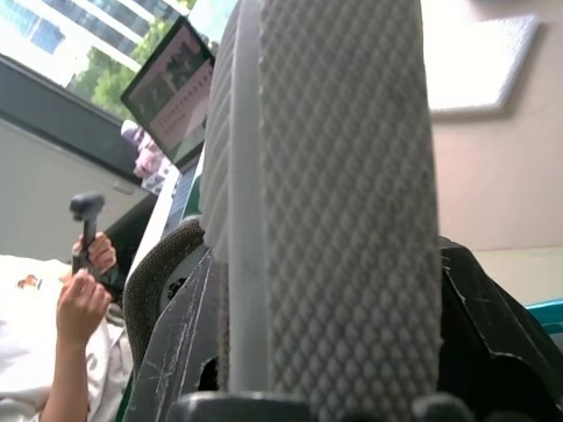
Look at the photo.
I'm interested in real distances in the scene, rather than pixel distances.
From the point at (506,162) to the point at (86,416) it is 85.1 cm.
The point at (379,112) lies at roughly 6.1 cm from the camera.
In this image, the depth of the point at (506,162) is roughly 29.1 cm.
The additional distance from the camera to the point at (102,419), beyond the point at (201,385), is 79.4 cm.
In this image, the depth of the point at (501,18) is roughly 34.6 cm.
